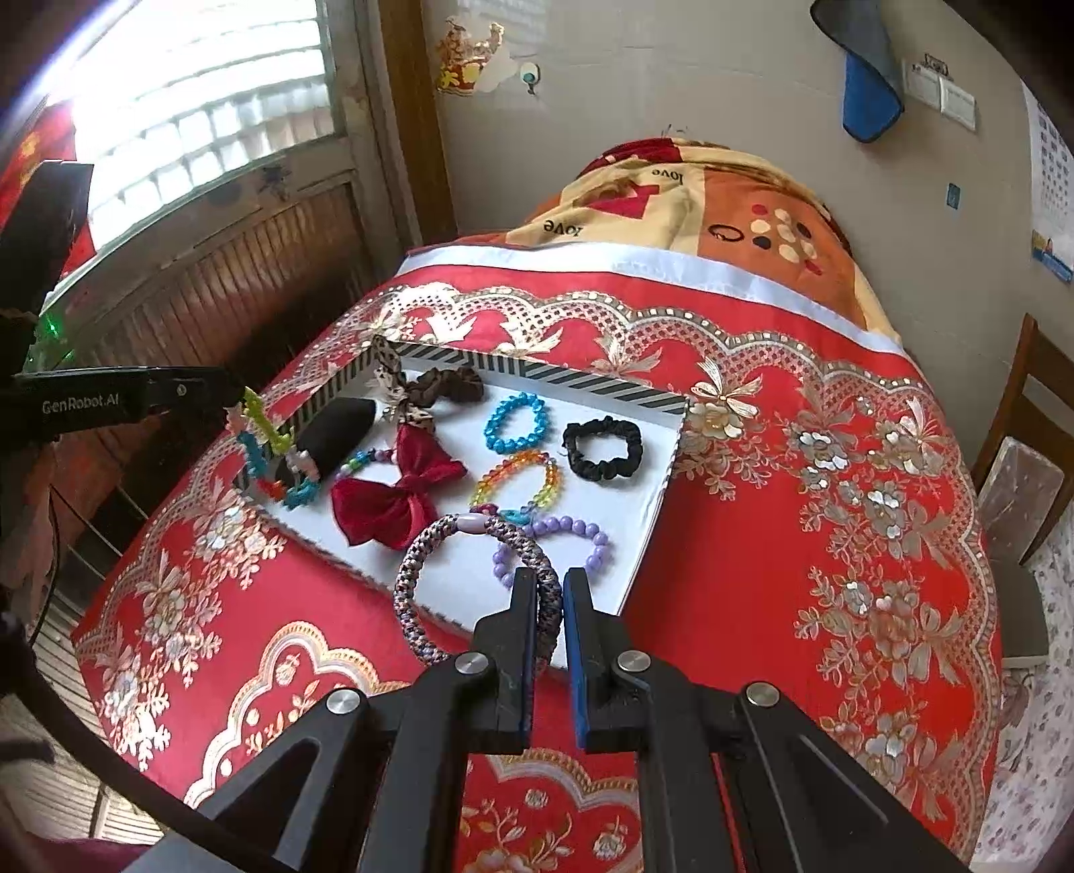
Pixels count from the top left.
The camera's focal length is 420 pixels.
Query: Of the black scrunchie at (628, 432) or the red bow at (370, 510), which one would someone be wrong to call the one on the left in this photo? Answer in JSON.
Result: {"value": "the black scrunchie"}
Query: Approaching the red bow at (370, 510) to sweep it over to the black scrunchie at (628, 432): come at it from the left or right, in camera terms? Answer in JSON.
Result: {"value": "left"}
